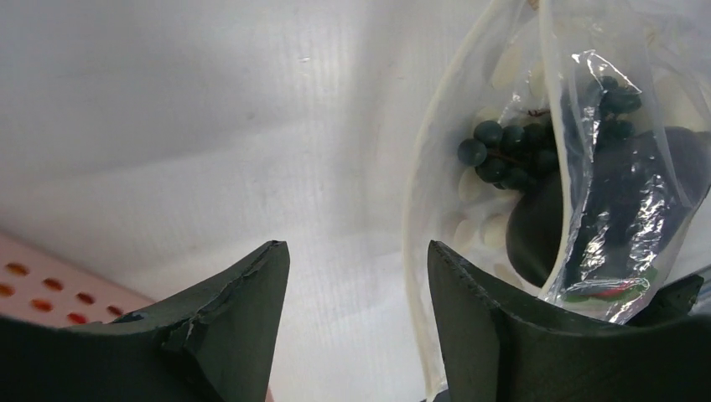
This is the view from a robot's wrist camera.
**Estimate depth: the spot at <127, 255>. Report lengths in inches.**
It's about 7.9 inches away.

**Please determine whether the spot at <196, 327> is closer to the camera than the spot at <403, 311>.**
yes

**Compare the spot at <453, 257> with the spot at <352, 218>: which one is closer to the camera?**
The spot at <453, 257> is closer.

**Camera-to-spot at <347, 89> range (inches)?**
Looks like 8.3 inches.

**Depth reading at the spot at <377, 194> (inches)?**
It's roughly 9.7 inches from the lens.

